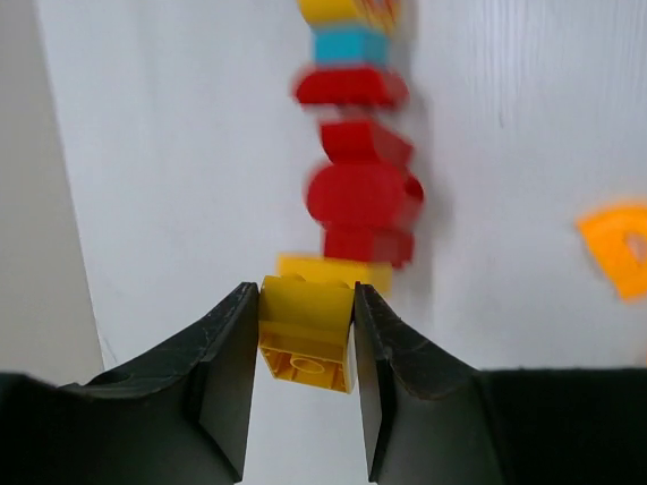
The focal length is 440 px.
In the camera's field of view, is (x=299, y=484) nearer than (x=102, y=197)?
Yes

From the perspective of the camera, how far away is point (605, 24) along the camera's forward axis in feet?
0.695

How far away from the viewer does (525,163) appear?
245mm

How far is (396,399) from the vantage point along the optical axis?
6.4 centimetres

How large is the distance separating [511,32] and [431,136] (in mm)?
69

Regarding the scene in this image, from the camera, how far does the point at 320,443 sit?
1.261 feet

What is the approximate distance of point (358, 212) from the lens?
24.3cm

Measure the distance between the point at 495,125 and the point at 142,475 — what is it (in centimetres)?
24.5

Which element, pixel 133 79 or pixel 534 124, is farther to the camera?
pixel 133 79

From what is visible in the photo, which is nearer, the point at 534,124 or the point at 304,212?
the point at 534,124

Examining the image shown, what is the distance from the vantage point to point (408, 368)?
0.254ft

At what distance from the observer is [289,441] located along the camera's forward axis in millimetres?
406

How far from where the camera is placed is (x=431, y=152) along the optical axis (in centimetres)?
27.3

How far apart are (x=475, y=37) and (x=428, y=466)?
0.246m

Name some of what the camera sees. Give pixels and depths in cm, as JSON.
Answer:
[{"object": "yellow brick", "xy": [306, 334], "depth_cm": 13.8}]

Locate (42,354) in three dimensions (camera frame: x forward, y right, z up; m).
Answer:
(0.497, -0.319, -0.127)

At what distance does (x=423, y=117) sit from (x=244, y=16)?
16.0cm

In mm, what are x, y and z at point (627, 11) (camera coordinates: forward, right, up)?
(206, 142, 108)
